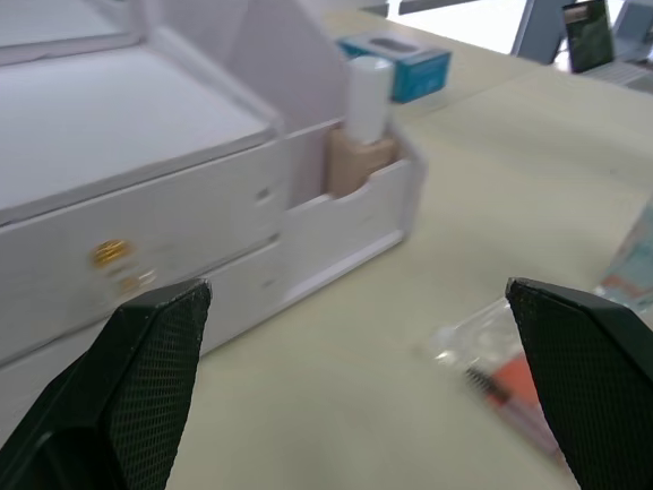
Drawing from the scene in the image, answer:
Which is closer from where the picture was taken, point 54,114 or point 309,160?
point 54,114

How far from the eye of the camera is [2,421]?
16.3 centimetres

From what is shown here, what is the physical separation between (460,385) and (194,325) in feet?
0.594

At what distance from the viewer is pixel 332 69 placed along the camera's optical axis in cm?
29.7

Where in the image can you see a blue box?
(394, 58)

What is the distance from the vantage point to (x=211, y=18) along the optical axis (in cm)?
30.8

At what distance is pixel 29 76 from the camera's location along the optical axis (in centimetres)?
21.0

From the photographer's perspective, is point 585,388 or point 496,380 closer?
point 585,388

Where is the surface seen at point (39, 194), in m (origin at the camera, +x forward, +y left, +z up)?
(0.143, 0.095, 0.017)

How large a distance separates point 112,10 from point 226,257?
0.149m

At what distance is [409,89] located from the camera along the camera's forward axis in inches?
19.81

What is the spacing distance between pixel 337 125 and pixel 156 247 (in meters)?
0.142

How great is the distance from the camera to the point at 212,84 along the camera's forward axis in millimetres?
210

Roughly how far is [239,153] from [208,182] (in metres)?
0.018

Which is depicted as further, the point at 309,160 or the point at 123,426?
the point at 309,160

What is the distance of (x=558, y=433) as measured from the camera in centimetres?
8.1

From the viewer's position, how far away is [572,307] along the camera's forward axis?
0.256 feet

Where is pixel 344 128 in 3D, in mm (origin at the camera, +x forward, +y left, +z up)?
(265, -10, 70)
